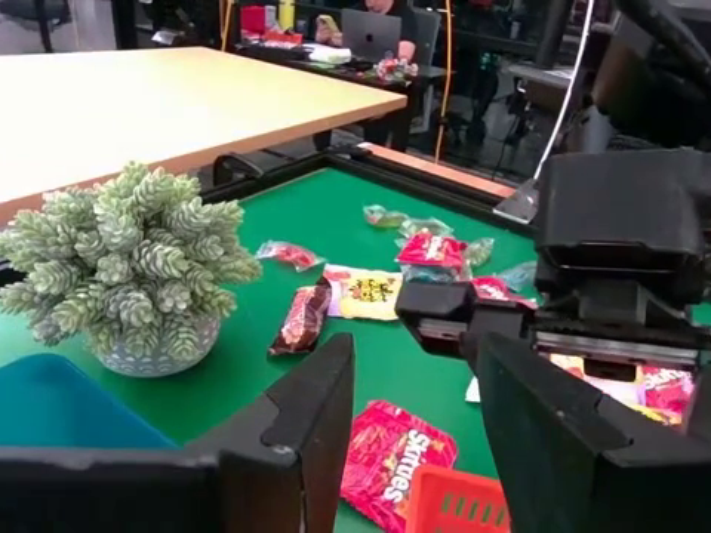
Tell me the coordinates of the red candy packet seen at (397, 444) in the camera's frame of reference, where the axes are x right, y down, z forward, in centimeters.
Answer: (2.9, 11.5, 31.8)
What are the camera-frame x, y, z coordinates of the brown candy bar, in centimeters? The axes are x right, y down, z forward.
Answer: (-4.3, 4.7, 39.6)
